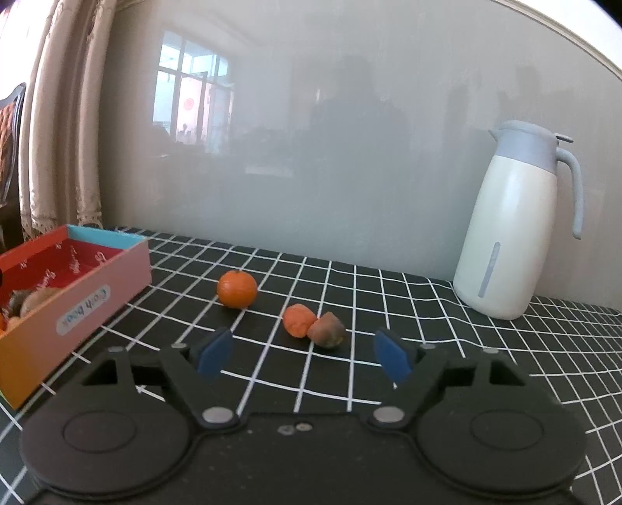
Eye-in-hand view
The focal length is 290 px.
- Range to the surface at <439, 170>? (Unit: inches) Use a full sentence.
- Along the camera's viewing axis, the surface at <439, 170> is 15.2 in out.
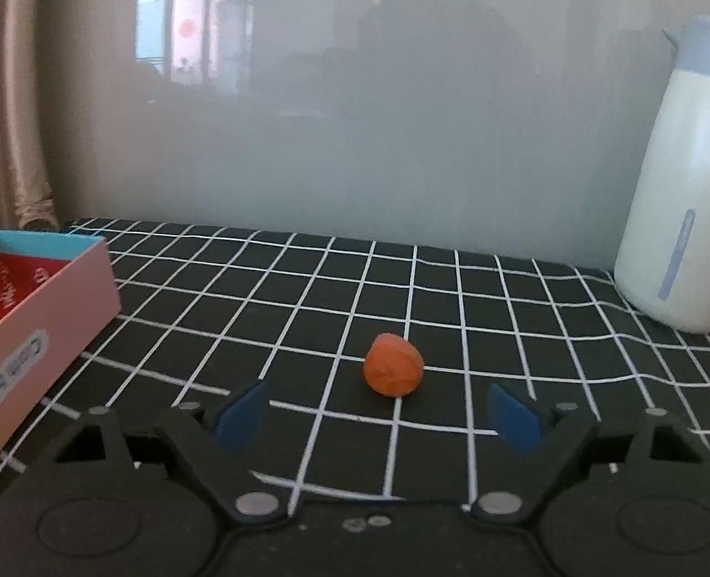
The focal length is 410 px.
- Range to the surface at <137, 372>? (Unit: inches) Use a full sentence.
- Along the camera's viewing axis, the surface at <137, 372> is 8.4 in out.
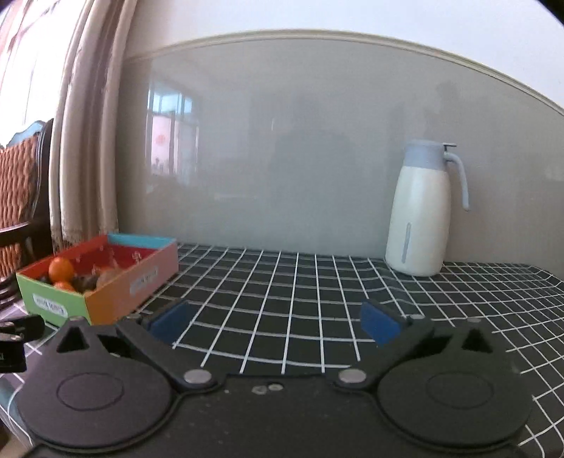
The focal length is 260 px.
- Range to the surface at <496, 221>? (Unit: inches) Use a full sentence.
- Along the camera's viewing axis, the surface at <496, 221> is 20.1 in out.
